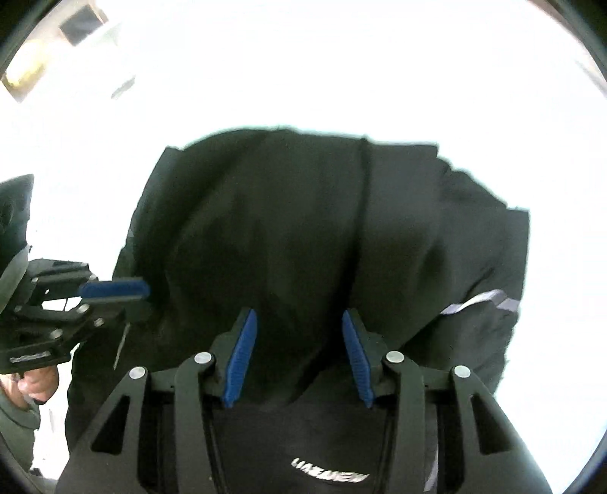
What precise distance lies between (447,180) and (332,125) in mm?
160

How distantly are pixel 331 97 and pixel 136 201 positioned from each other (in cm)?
32.8

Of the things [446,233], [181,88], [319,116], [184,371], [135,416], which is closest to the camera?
[135,416]

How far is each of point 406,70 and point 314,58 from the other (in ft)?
0.561

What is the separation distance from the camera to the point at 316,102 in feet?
0.928

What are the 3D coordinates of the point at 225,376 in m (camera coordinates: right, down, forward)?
(-0.027, 0.043, 0.071)

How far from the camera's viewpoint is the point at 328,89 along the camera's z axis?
28.9 cm

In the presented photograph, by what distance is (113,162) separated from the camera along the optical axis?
353mm

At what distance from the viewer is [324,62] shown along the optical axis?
31.0cm

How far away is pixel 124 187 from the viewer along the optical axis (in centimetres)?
29.7

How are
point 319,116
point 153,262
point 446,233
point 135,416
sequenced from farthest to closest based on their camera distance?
1. point 319,116
2. point 153,262
3. point 446,233
4. point 135,416

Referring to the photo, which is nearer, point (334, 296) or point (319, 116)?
point (334, 296)

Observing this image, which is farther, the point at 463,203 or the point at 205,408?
the point at 463,203

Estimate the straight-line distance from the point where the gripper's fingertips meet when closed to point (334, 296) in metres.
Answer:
0.038

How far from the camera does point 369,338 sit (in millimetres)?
92

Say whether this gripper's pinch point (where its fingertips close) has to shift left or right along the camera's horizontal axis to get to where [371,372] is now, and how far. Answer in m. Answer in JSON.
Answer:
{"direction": "right", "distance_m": 0.023}

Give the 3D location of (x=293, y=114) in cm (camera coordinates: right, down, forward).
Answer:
(-1.2, -19.4, 27.8)

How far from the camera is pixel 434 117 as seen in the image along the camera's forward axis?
0.767ft

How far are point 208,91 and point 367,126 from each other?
32.2cm

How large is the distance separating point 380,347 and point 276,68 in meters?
0.461

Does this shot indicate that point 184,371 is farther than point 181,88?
No

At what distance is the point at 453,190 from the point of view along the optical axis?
168 mm

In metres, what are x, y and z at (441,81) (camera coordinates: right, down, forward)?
(0.221, -0.276, 0.239)

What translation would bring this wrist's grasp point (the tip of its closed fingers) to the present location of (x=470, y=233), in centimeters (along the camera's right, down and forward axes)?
(13.7, -5.4, 2.5)

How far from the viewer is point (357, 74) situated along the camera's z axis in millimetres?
286

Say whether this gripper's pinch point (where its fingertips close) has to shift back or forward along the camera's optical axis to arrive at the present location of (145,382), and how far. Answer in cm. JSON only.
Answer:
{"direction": "back", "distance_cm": 7.0}

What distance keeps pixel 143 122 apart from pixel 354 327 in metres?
0.594
